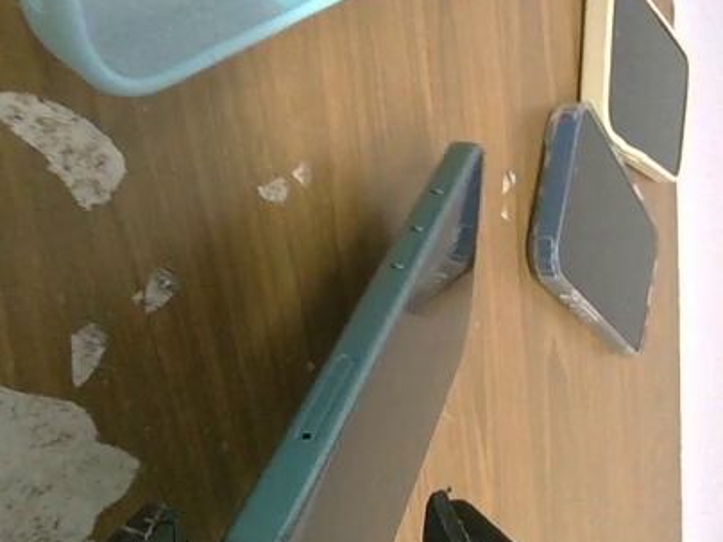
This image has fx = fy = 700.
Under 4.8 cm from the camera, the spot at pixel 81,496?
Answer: Nope
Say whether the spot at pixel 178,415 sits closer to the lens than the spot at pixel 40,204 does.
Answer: Nope
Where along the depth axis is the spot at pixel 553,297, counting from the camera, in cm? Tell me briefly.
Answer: The depth of the spot at pixel 553,297 is 30.2 cm.
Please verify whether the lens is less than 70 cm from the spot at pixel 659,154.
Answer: Yep
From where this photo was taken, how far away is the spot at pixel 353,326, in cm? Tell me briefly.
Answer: In camera coordinates, the spot at pixel 353,326 has a depth of 12.5 cm.
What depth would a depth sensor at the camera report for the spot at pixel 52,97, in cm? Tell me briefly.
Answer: The depth of the spot at pixel 52,97 is 11.3 cm.
